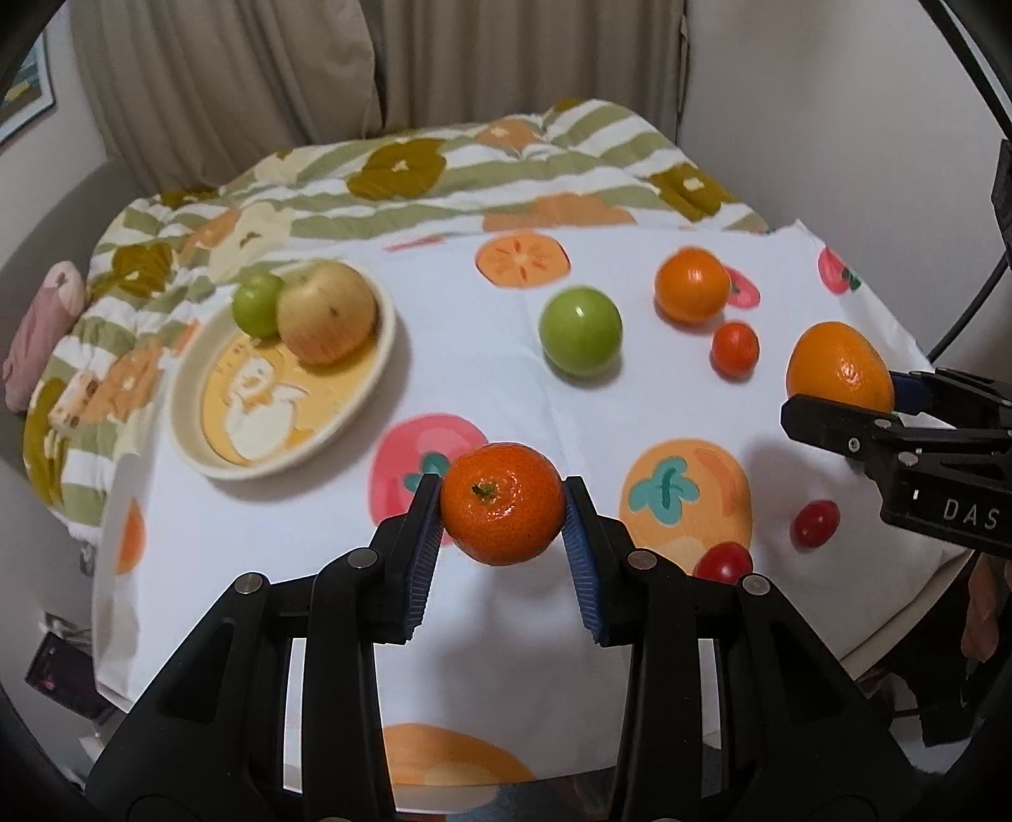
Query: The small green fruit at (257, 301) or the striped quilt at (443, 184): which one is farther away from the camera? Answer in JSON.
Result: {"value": "striped quilt"}
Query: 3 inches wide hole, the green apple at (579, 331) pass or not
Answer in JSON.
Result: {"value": true}
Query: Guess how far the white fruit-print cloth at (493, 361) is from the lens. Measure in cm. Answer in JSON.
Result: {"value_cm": 26.4}
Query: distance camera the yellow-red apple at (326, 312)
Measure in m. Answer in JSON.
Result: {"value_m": 0.225}
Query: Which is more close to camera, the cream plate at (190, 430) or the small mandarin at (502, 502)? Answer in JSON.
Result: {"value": "small mandarin"}
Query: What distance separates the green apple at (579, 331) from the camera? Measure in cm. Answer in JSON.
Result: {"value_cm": 22.2}
